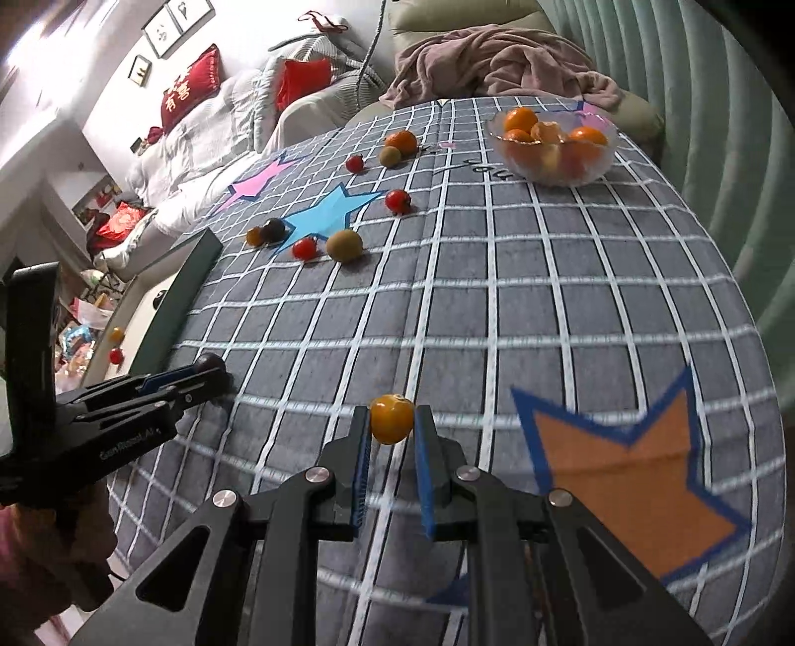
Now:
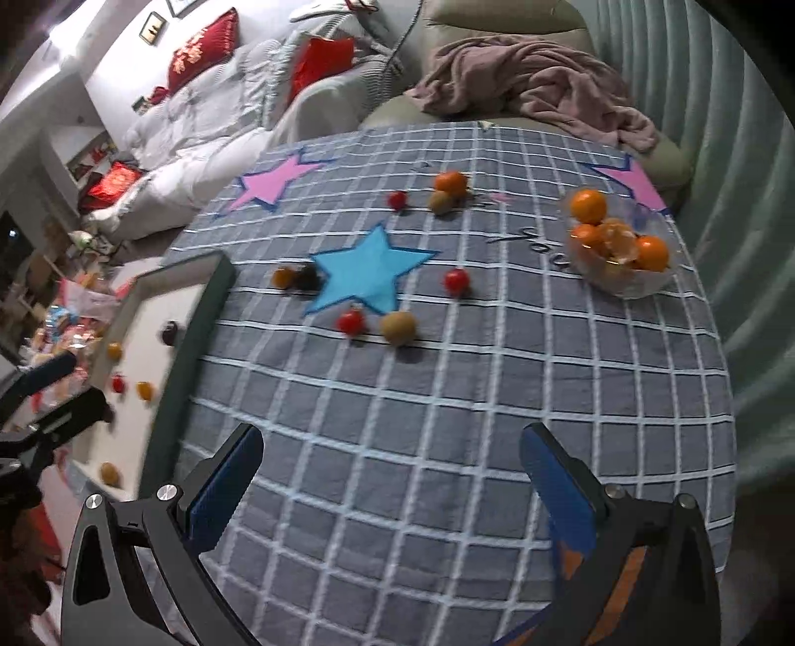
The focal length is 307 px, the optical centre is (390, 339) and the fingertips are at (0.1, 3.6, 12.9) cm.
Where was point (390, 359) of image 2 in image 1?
[337, 268]
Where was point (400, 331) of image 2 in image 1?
[344, 242]
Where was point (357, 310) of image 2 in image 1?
[309, 240]
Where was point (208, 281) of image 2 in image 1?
[193, 249]
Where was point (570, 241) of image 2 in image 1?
[500, 145]
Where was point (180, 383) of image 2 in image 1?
[163, 332]
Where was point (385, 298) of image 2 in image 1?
[338, 228]
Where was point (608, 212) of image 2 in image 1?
[541, 123]
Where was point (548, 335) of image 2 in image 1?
[489, 223]
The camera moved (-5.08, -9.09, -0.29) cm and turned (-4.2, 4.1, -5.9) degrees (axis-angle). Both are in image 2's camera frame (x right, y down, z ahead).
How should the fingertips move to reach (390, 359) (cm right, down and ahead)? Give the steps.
In image 1: (337, 268)
Lens distortion: small
With the camera's turn undone = (337, 268) rotated by (4.2, -4.1, 5.9) degrees = (322, 236)
Disparity in y = 236 - 359 = -123 px
Pixels from centre = 236 - 339 = -103 px
Depth = (focal length × move down - pixels from centre × move ahead) / disparity = (307 × (-9.09) - (-103) × (-0.29)) / (-123) = (-2790.63 - 29.87) / (-123) = -2820.5 / (-123) = 22.9 cm
Right of the camera = (x - centre x) × depth / focal length = (390 - 390) × 22.9 / 307 = 0.0 cm
Down from the camera = (y - centre y) × depth / focal length = (359 - 339) × 22.9 / 307 = 1.5 cm
From the fingertips = (right, down, depth) - fingertips = (0.0, 1.5, 22.9) - (0.1, 3.6, 12.9) = (-0.1, -2.1, 10.0) cm
Is that point where the fingertips would close? no
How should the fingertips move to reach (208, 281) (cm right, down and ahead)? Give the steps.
In image 1: (193, 249)
Lens distortion: too large to triangulate
Depth by eye ≈ 27.9 cm
Right of the camera ≈ -19.3 cm
Down from the camera ≈ -6.2 cm
From the fingertips = (right, down, depth) - fingertips = (-19.3, -6.2, 27.9) - (0.1, 3.6, 12.9) = (-19.4, -9.8, 15.0) cm
Is that point where the fingertips would close? no
